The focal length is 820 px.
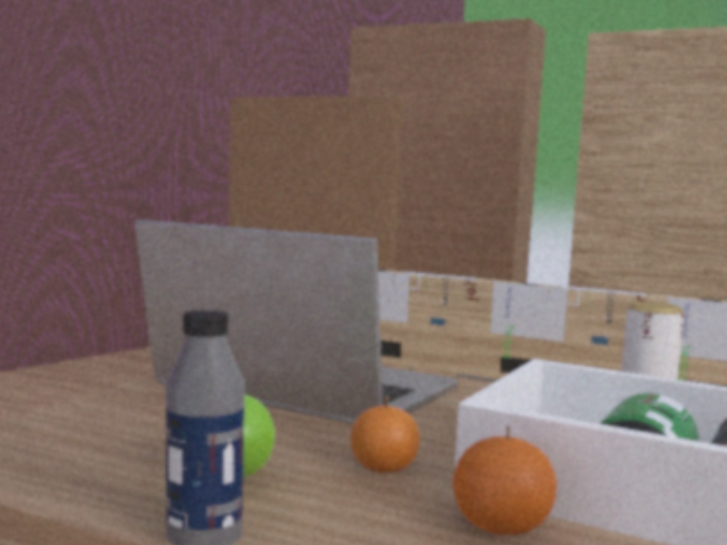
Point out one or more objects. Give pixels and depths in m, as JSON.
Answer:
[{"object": "laptop", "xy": [279, 315], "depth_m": 0.841}, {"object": "bottle", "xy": [204, 437], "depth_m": 0.528}]

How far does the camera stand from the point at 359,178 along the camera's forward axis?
234.9 cm

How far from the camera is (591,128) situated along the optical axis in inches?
81.04

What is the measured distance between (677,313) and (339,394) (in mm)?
340

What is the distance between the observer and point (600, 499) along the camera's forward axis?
60.4cm

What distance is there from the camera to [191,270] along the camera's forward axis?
885mm

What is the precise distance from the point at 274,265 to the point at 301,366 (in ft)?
0.36

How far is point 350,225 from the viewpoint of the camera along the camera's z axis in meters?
2.37

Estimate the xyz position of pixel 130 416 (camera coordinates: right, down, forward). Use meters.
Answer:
(-0.239, 0.147, 0.825)

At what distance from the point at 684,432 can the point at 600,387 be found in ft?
0.47

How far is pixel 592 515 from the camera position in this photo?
1.993 feet

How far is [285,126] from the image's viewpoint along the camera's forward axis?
2433 mm

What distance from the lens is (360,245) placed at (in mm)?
772

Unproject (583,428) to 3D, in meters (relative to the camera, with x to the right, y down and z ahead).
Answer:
(0.162, 0.116, 0.605)
